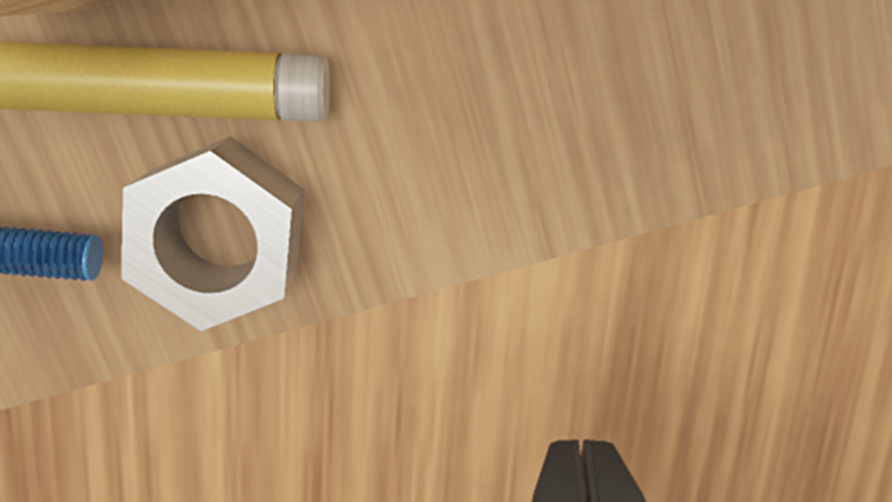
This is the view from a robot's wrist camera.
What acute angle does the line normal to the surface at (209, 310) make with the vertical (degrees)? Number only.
0
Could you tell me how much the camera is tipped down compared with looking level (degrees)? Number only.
72
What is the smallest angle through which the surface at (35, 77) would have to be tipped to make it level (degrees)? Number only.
6
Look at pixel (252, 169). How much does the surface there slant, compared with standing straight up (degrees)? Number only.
0
